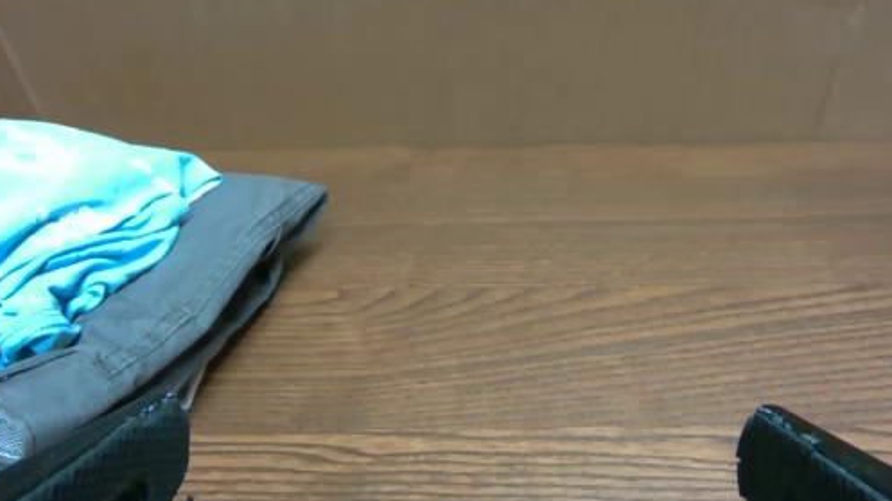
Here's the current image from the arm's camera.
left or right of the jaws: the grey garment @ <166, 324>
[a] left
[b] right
[a]
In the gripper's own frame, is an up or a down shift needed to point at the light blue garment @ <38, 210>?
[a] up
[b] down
[b]
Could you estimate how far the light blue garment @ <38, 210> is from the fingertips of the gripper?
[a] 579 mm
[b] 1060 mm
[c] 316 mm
[c]
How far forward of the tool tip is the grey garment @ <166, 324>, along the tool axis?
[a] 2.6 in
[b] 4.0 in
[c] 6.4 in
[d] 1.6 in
[c]
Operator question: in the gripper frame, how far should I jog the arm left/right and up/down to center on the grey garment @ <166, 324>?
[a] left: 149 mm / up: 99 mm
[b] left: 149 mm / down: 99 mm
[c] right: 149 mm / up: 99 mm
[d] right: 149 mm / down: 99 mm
[b]
